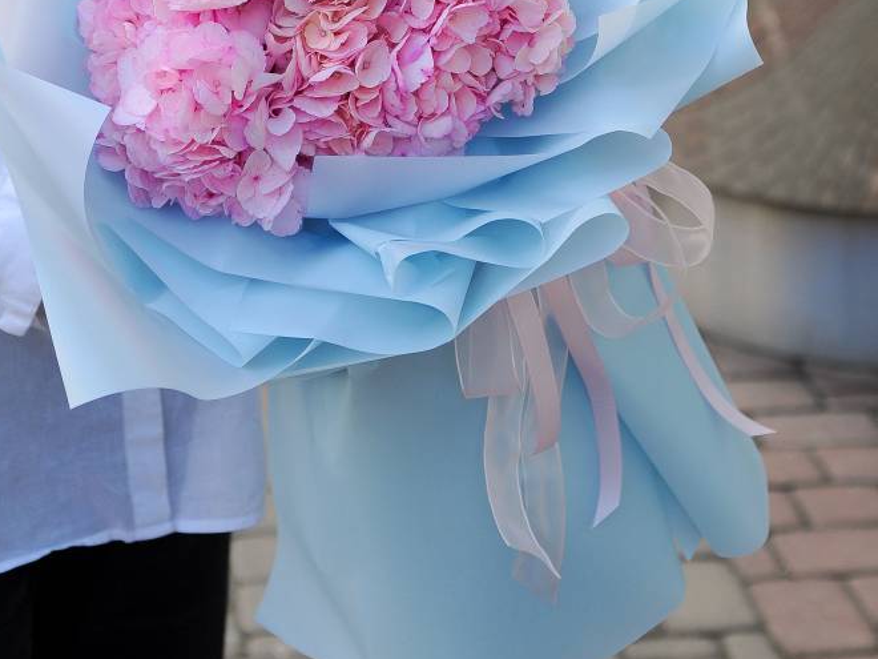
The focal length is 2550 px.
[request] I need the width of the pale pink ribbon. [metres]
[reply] 0.16
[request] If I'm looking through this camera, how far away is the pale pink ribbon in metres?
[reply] 1.27
